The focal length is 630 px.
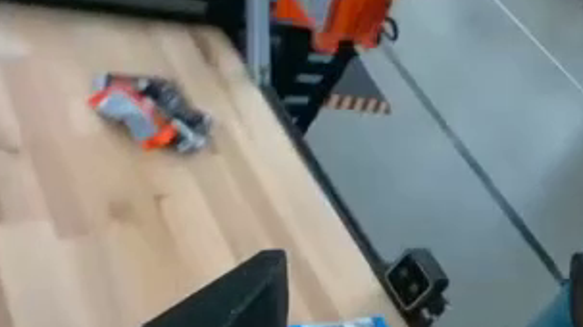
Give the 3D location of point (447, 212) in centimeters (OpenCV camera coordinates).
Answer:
(58.7, 18.4, 228.7)

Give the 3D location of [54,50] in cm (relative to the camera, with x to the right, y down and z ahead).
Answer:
(-23.0, -11.1, 64.9)

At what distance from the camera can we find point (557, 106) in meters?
3.530

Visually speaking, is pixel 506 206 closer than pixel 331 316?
No

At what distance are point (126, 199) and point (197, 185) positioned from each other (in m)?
0.071

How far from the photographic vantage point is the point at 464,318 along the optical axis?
6.315ft

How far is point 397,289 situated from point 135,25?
41.9cm

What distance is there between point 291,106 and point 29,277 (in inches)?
22.20

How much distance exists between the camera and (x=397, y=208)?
2.176 meters

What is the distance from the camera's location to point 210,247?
1.806 feet

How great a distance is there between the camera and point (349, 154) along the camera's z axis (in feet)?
7.449

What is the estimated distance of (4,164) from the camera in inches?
20.67

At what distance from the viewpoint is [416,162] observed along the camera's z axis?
2442 millimetres

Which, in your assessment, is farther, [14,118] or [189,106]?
[189,106]

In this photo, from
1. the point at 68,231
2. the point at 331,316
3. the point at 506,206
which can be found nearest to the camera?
the point at 68,231

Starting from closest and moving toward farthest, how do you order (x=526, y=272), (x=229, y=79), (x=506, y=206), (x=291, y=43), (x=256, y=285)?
(x=256, y=285) → (x=229, y=79) → (x=291, y=43) → (x=526, y=272) → (x=506, y=206)

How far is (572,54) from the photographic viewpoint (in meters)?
4.203

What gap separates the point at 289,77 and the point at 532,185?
2.120 meters

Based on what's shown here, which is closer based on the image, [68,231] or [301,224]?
[68,231]

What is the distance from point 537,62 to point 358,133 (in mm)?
2069

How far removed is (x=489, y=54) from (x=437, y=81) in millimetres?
769

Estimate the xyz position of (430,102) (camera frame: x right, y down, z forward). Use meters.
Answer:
(0.646, -0.281, 2.842)

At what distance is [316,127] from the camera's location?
2302 millimetres
